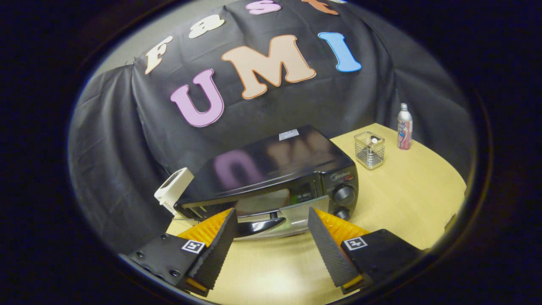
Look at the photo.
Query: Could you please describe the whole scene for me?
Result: A black toaster oven sits on a light wooden table, with a small wire basket and a bottle to its right and a white object to its left. Behind it hangs a dark cloth with large colourful letters on it. Two black and yellow gripper fingers reach in from the bottom of the round fisheye view.
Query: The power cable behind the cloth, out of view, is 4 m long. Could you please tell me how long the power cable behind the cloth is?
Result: 4 m long.
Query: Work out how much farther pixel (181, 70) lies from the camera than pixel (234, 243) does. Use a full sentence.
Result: Along the depth axis, pixel (181, 70) lies beyond pixel (234, 243) by 16.3 centimetres.
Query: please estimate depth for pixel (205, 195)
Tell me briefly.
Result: The depth of pixel (205, 195) is 20.9 centimetres.
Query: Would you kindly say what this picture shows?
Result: The picture shows a fisheye view of a gripper in front of a black toaster oven on a table, with a dark cloth bearing colourful letters behind it.
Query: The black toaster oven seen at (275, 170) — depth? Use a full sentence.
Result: The black toaster oven seen at (275, 170) sits 21.1 centimetres from the camera.
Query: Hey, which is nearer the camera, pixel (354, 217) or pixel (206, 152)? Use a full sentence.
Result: In the depth comparison of pixel (354, 217) and pixel (206, 152), the closer one is pixel (354, 217).
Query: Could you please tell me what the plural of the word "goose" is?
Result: The plural of "goose" is "geese".
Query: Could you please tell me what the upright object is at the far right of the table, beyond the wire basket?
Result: It is a bottle with a white top and a pinkish lower part.
